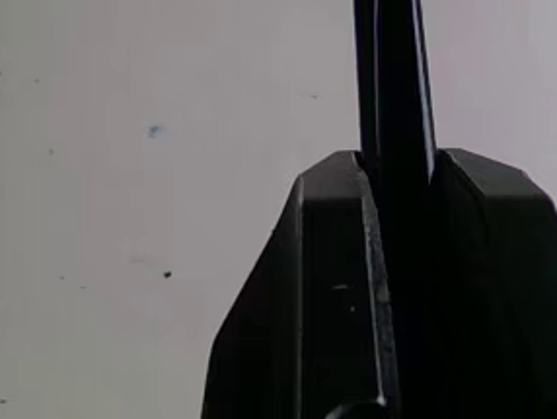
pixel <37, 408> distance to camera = 18.5cm
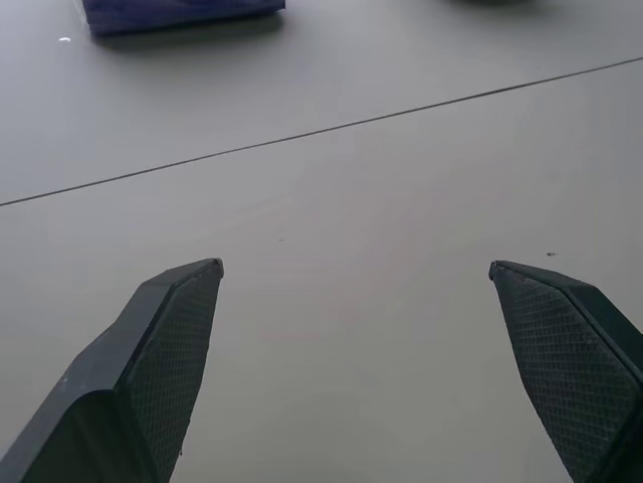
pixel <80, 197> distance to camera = 16.9cm
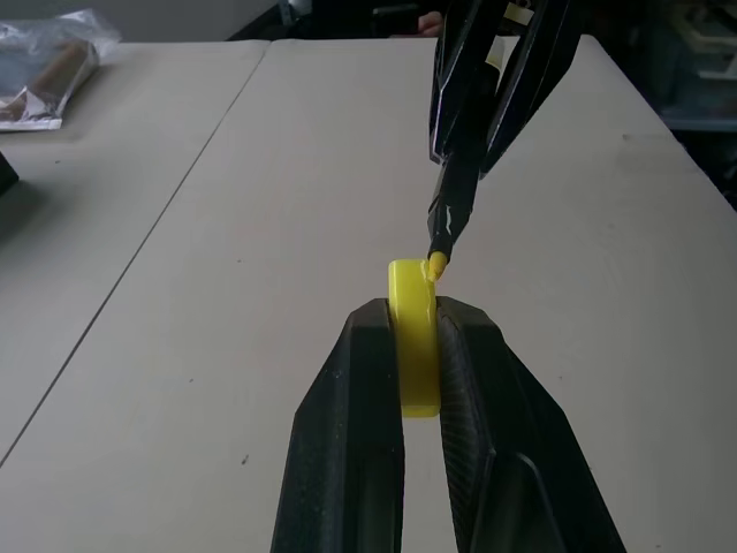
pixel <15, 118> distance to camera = 36.0cm
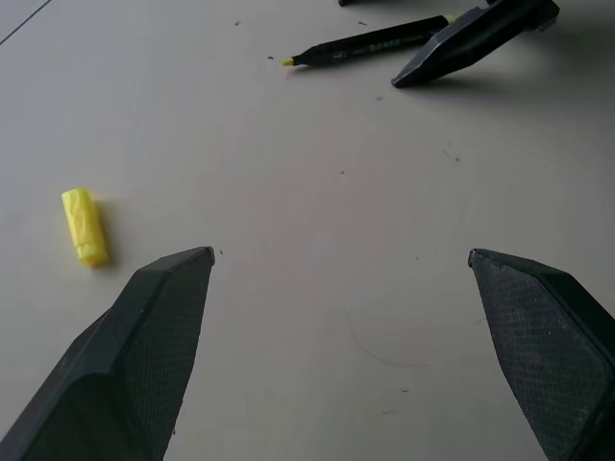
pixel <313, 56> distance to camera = 20.8cm
